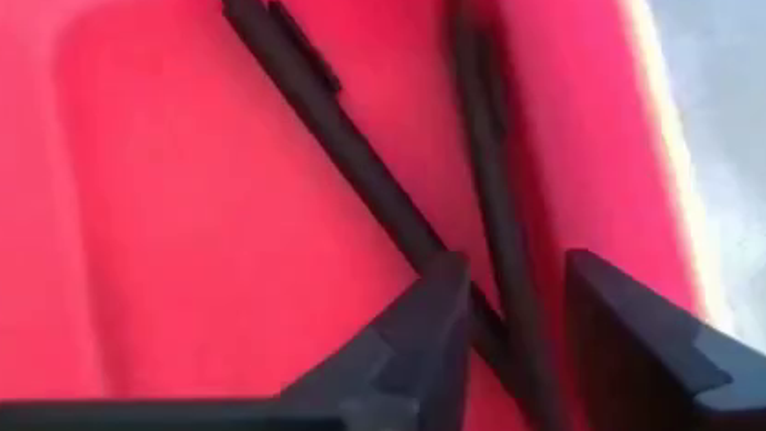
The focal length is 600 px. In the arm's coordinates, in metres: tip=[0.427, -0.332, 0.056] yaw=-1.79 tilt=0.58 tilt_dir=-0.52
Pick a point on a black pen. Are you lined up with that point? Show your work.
Black pen: at (295, 66)
Going straight down, the gripper lands at: (478, 275)
Error right in the picture ≈ -0.047 m
Error up in the picture ≈ 0.052 m
Picture right, in the arm's axes = (cos(yaw), sin(yaw)) = (cos(-1.79), sin(-1.79)) = (-0.217, -0.976)
Picture up, in the arm's axes = (-sin(yaw), cos(yaw)) = (0.976, -0.217)
Move = error right · picture right + error up · picture up = -0.047 · (-0.217, -0.976) + 0.052 · (0.976, -0.217) = (0.061, 0.035) m
New position = tip + move = (0.427, -0.332) + (0.061, 0.035) = (0.488, -0.297) m
Length of the move = √(0.061² + 0.035²) = 0.070 m
Lined up (within 0.02 m)? 0.070 ≥ 0.02, so no
